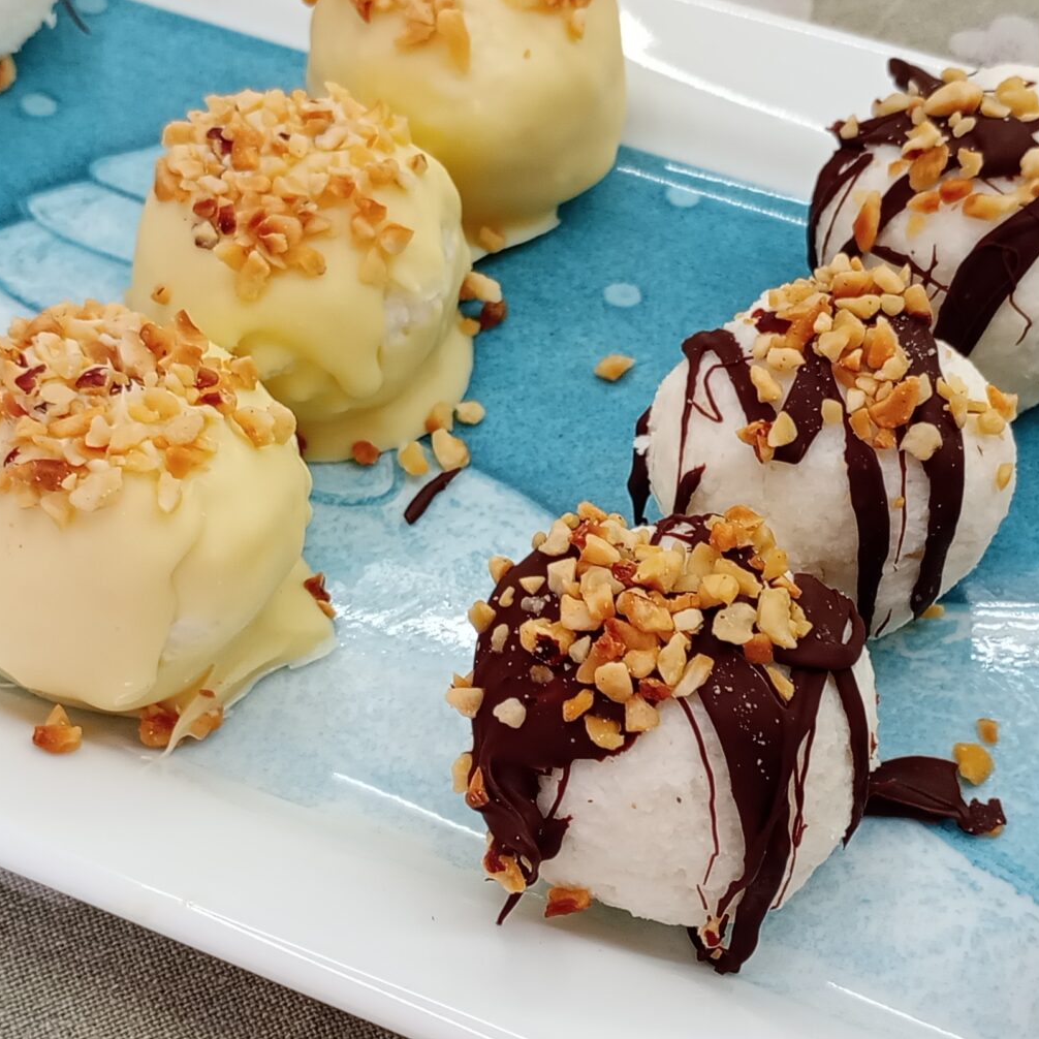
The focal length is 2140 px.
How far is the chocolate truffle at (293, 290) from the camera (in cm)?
22.0
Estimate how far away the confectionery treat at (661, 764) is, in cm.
19.3
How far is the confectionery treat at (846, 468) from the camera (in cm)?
20.7
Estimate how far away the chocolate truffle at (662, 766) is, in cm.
19.3
